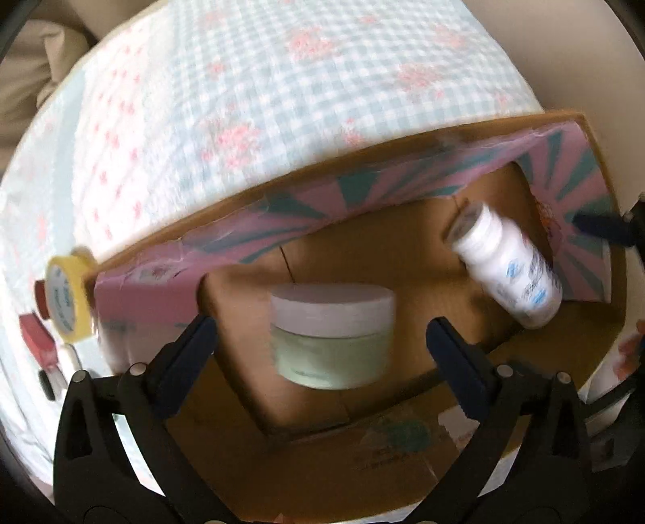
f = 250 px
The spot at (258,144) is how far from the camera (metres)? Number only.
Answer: 0.168
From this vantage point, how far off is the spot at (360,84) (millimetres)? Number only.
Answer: 154
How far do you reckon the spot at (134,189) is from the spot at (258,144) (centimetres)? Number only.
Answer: 14.0
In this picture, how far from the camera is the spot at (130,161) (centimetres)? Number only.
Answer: 19.0
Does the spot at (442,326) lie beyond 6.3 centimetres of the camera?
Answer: yes
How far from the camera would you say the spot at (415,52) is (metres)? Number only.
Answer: 0.148
